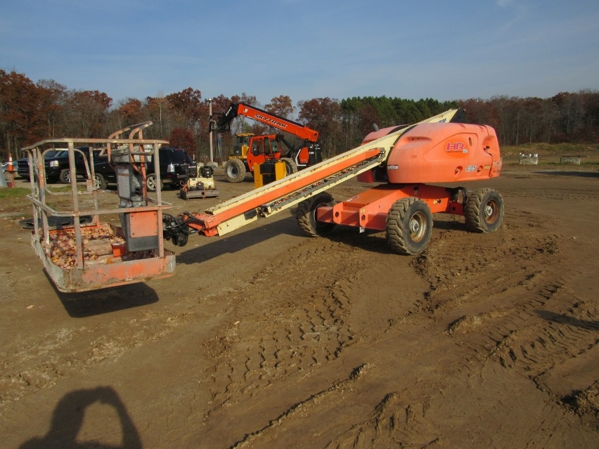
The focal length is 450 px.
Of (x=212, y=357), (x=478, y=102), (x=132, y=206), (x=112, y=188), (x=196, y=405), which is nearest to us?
(x=196, y=405)

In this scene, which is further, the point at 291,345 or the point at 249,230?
the point at 249,230

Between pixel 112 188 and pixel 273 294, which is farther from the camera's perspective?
pixel 112 188

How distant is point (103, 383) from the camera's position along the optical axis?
13.0 ft

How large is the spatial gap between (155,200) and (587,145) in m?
53.6

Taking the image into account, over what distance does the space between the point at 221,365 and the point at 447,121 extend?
8245mm

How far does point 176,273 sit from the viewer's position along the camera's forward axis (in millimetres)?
7262

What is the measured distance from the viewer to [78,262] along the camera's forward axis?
15.1ft

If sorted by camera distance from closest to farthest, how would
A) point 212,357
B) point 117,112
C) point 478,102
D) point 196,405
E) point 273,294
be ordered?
point 196,405, point 212,357, point 273,294, point 117,112, point 478,102

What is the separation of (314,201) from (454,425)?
6526 mm

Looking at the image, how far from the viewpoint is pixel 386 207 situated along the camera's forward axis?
27.9 feet

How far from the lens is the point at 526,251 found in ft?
25.8

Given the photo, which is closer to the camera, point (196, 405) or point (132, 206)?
point (196, 405)

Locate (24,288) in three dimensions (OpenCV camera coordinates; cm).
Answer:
(-396, 92, 650)

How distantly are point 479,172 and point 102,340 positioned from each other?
771 cm

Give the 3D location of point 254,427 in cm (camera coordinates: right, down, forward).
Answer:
(-33, 149, 330)

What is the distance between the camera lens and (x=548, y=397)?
11.8ft

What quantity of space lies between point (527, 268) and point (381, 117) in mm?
46889

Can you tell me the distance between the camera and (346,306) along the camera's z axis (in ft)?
18.3

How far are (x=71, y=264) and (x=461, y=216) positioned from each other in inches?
376

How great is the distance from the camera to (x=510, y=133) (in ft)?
198

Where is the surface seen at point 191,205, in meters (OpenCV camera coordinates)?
(-3.47, -0.61, 14.49)

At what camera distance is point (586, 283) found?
6188 mm
